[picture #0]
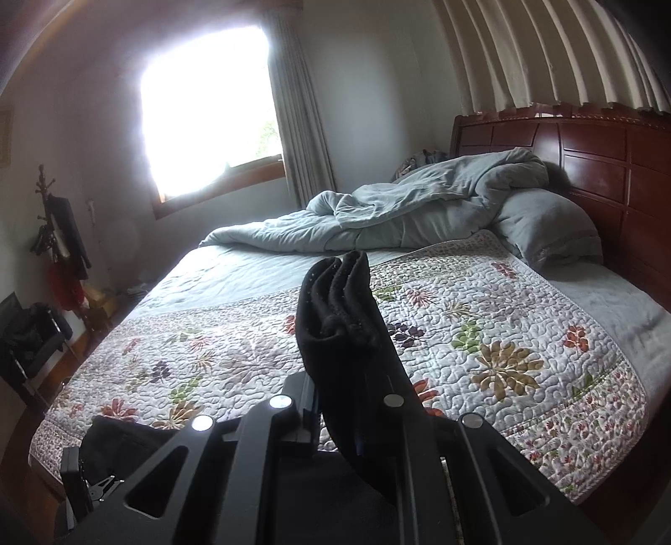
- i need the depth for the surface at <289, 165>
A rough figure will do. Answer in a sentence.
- The depth is 1.9 m.
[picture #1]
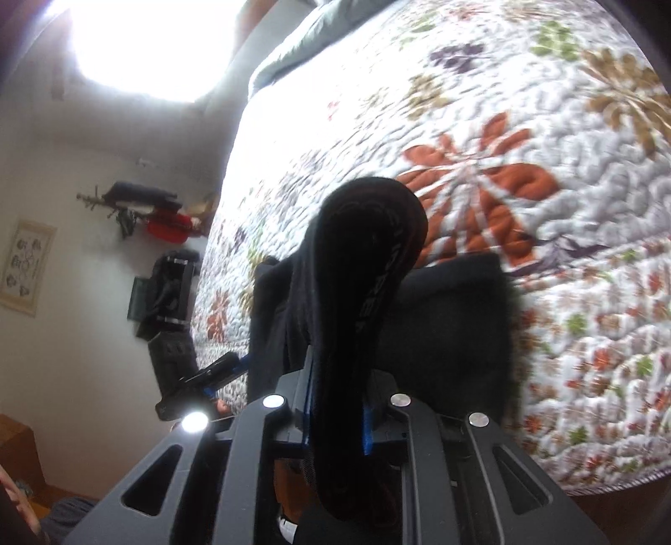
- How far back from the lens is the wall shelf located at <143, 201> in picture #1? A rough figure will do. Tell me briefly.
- 1.7 m.
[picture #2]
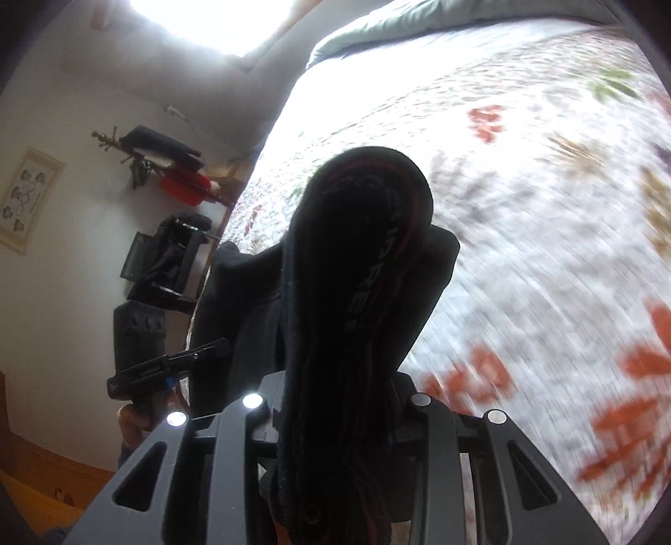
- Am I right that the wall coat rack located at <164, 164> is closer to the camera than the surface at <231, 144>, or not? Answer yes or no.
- yes
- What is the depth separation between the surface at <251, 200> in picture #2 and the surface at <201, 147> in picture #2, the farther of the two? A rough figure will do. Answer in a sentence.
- The surface at <201, 147> in picture #2 sits 1.3 m further back.
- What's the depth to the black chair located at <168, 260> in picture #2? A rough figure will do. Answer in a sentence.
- It's about 1.6 m away.
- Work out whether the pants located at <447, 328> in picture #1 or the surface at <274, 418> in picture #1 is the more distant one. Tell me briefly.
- Probably the pants located at <447, 328> in picture #1.
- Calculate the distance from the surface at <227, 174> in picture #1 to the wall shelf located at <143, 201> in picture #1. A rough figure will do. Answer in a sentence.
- The distance is about 1.3 m.
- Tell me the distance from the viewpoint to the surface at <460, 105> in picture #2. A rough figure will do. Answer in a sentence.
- It's 0.3 m away.
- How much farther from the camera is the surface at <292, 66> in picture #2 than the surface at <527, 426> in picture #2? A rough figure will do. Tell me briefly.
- by 1.3 m
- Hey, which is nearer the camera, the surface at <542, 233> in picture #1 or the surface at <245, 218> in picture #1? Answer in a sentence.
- The surface at <542, 233> in picture #1 is nearer the lens.
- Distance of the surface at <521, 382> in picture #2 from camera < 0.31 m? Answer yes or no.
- yes
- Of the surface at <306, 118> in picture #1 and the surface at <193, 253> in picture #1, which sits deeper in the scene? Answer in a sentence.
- The surface at <193, 253> in picture #1 is deeper.
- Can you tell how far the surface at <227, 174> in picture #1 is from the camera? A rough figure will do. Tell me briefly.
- Around 1.1 m.
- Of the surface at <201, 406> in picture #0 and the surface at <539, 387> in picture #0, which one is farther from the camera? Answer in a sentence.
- I'd go with the surface at <201, 406> in picture #0.
